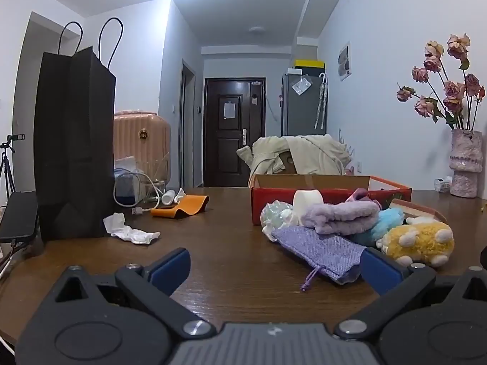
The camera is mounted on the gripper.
- Would it be wrong to say the pale lilac towel near <351, 217> is in the left half of the picture?
(A) yes
(B) no
- (A) yes
- If air were blown at the cardboard box near <335, 192> from the outside inward toward the photo's middle, which way would the cardboard box near <335, 192> be pushed, right or left?
(A) right
(B) left
- (B) left
